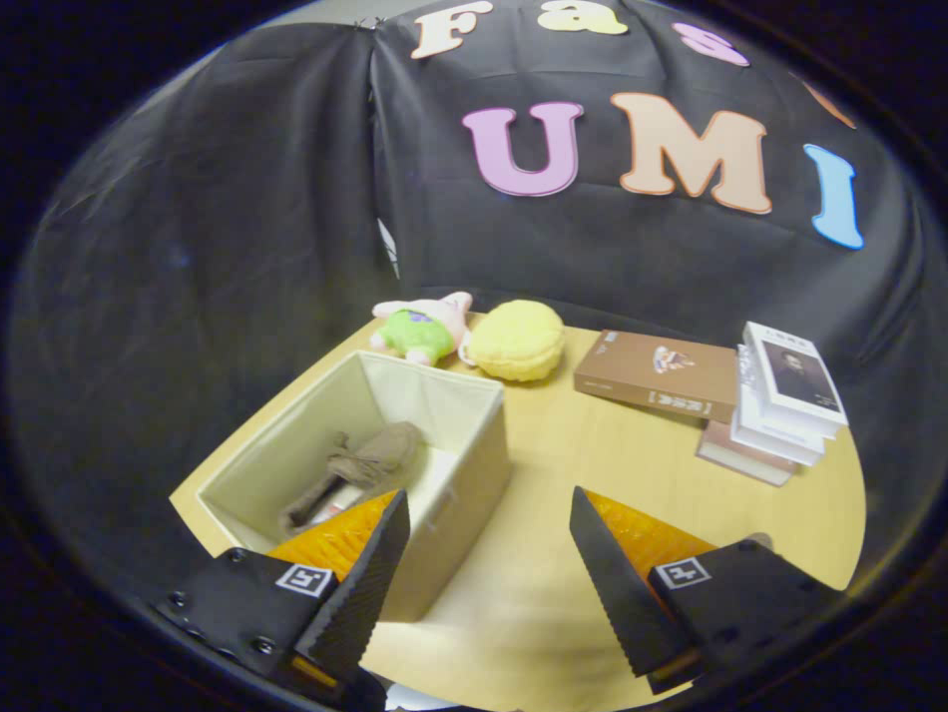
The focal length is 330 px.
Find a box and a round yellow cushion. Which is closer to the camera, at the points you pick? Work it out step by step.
Box: at (673, 375), depth ~ 45.2 cm
Round yellow cushion: at (518, 336), depth ~ 51.0 cm
Compare the depths: 45.2 < 51.0
Closer: box
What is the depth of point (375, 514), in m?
0.118
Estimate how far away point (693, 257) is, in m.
0.612
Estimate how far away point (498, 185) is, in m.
0.706
